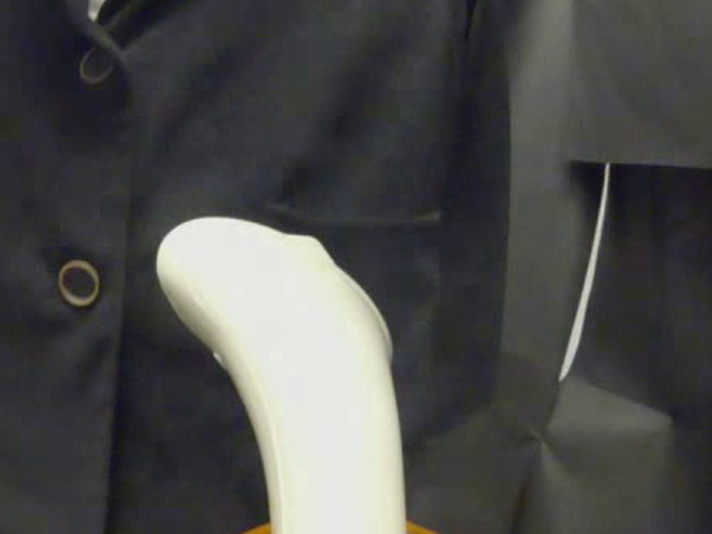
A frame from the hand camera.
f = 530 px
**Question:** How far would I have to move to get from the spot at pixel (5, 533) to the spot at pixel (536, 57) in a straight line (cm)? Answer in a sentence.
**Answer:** The distance from the spot at pixel (5, 533) to the spot at pixel (536, 57) is 95.5cm.

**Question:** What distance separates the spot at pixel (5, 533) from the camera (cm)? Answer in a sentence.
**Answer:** Seen from the camera, the spot at pixel (5, 533) lies at a depth of 21.0cm.

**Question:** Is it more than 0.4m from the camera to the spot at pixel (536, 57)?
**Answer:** yes

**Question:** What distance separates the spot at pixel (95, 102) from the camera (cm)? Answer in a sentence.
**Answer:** The spot at pixel (95, 102) sits 21.8cm from the camera.

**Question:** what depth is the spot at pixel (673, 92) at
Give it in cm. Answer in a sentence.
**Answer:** The camera sees the spot at pixel (673, 92) at a depth of 54.1cm.

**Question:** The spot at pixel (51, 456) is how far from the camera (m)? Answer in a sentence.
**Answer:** The depth of the spot at pixel (51, 456) is 0.218m.

